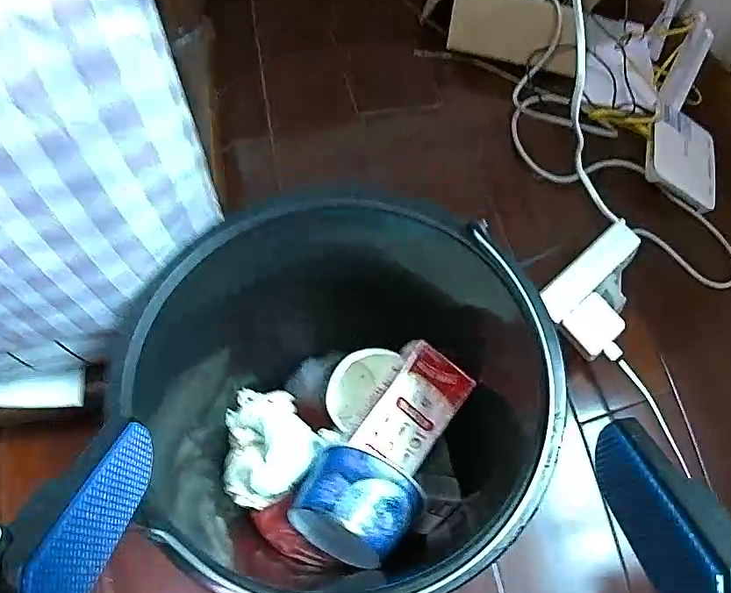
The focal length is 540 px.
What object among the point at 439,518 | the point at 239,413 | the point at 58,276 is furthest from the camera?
the point at 239,413

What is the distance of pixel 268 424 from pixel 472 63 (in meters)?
0.598

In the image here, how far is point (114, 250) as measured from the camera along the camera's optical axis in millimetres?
258

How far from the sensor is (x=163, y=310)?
29.3 centimetres

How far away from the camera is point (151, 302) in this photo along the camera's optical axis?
28.8cm

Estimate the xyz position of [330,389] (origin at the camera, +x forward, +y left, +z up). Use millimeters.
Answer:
(379, 25, -66)

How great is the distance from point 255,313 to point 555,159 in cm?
44.7

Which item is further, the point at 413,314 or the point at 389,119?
the point at 389,119

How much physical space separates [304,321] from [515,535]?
0.252 metres

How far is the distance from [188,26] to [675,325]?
2.362ft

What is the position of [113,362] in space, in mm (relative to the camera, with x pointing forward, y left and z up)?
(270, 137, -37)

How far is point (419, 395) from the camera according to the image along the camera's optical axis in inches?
14.35

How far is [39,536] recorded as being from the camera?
6.9 cm

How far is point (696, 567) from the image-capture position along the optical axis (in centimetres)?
6.6

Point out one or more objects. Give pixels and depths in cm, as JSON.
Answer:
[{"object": "cardboard box", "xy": [506, 7], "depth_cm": 64.8}, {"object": "paper cup", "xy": [357, 375], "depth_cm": 38.5}, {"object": "black trash bin", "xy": [190, 305], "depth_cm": 32.0}, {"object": "power strip", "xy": [590, 279], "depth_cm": 49.3}, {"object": "blue cup", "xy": [357, 503], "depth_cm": 31.1}, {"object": "router", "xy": [686, 139], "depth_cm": 61.1}]

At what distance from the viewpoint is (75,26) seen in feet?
0.469

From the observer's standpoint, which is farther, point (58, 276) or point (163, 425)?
point (163, 425)

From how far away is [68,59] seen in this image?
153 millimetres
